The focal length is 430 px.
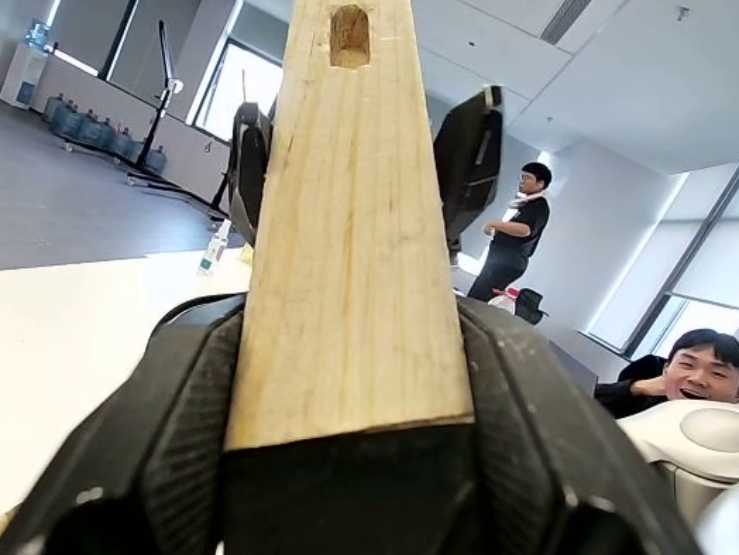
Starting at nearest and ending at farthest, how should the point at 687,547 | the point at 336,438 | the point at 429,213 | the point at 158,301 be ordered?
the point at 687,547, the point at 336,438, the point at 429,213, the point at 158,301

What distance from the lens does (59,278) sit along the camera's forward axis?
0.673 metres

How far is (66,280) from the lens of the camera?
0.679m

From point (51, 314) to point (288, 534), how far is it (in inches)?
26.25

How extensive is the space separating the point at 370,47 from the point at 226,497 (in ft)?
0.370

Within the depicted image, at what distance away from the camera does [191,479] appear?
0.189 feet

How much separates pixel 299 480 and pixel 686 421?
0.891 ft

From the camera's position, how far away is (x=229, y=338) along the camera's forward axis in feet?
0.243

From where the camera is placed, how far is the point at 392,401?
70 millimetres

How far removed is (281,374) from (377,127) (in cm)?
6.3

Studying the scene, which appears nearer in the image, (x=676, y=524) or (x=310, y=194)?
(x=676, y=524)

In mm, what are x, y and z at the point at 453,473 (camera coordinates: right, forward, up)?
(13, 65, -30)

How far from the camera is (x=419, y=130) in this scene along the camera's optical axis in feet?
0.334

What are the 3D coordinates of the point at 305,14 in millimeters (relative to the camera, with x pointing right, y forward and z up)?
(-19, 129, 78)

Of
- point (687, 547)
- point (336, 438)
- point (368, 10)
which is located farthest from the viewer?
point (368, 10)

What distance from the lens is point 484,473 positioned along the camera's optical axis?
65mm

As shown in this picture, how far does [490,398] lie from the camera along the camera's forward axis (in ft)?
0.214

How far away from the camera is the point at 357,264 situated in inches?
3.29

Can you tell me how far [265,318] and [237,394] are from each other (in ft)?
0.047

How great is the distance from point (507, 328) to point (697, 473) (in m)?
0.221

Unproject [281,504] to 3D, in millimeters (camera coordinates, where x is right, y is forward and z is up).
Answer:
(-13, 64, -34)

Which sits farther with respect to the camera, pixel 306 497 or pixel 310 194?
pixel 310 194

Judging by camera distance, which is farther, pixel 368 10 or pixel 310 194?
pixel 368 10
